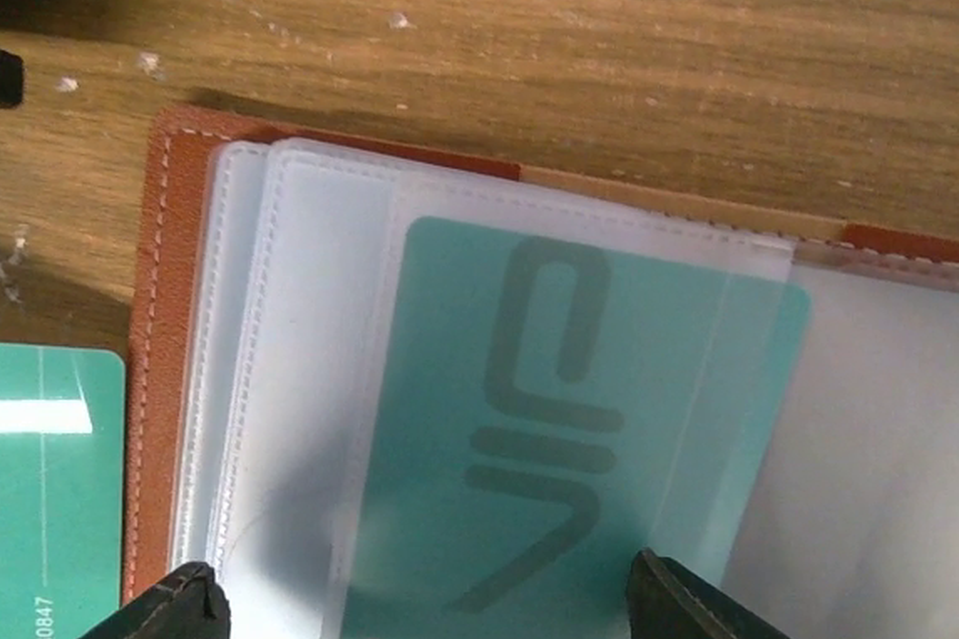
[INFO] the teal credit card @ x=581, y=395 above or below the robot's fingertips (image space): Above.
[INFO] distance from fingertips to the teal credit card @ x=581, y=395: 3.7 centimeters.
